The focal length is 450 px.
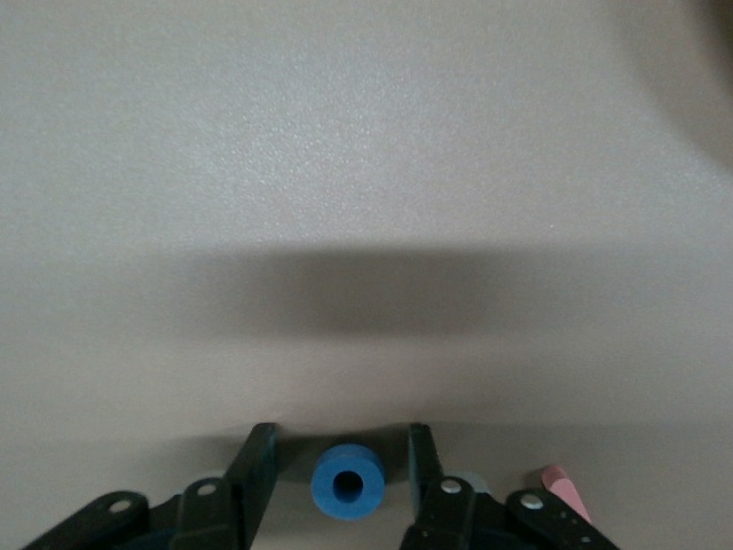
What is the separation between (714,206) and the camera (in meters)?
0.151

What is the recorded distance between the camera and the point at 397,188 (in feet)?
0.481

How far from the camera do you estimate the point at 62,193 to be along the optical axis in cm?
14.3

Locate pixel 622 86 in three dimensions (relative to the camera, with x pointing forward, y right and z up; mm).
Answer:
(145, 83, 64)

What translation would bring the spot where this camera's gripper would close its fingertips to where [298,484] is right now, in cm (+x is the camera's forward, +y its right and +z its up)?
(-0.6, -1.5, -1.1)

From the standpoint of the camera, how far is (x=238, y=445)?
156 millimetres

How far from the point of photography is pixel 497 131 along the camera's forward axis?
145 millimetres

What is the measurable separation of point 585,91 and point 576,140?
0.016 m

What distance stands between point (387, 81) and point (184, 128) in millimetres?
67

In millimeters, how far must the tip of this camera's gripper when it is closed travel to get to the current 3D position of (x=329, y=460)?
15

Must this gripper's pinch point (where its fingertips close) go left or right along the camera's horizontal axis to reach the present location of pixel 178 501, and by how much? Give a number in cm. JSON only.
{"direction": "left", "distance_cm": 4.2}

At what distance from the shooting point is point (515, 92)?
14.4 centimetres

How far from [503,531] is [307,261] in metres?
0.095

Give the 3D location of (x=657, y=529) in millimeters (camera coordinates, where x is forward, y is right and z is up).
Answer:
(165, 108, -93)

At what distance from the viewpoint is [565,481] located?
0.155 m

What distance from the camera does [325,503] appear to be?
150 mm

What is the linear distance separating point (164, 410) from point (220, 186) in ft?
0.262

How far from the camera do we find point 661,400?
0.520 feet

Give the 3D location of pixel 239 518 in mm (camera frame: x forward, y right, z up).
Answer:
(121, -36, -65)

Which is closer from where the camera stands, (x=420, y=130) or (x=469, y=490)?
(x=469, y=490)

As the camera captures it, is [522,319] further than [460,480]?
Yes

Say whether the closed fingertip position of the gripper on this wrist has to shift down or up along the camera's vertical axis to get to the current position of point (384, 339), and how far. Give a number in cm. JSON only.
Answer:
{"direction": "up", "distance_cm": 4.2}

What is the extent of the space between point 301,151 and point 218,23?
0.154 ft

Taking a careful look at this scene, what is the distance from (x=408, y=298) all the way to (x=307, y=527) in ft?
0.301
